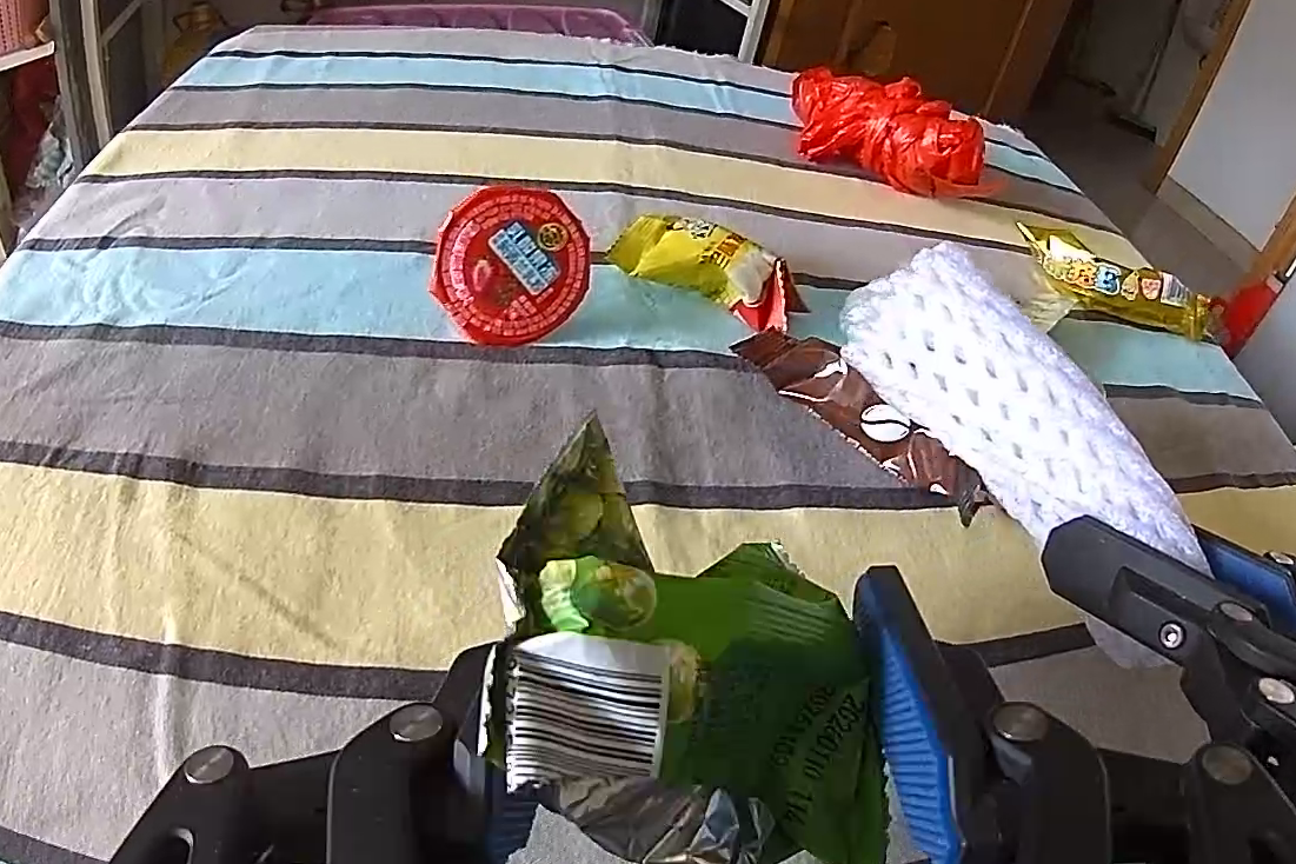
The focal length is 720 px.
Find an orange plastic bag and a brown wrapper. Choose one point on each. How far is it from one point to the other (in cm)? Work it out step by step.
Orange plastic bag: pixel (909, 137), depth: about 32.6 cm
Brown wrapper: pixel (804, 371), depth: about 21.0 cm
Offset across the image: about 13.6 cm
Depth offset = 32.6 - 21.0 = 11.6 cm
Straight-line distance = sqrt(offset across the image^2 + depth offset^2) = sqrt(13.6^2 + 11.6^2) = 17.9 cm
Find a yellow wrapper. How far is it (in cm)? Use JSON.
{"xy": [1144, 297], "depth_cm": 30.3}
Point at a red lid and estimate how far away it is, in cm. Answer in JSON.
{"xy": [510, 248], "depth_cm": 19.5}
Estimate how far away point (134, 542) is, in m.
0.127
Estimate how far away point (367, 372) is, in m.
0.185
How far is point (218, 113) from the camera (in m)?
0.272
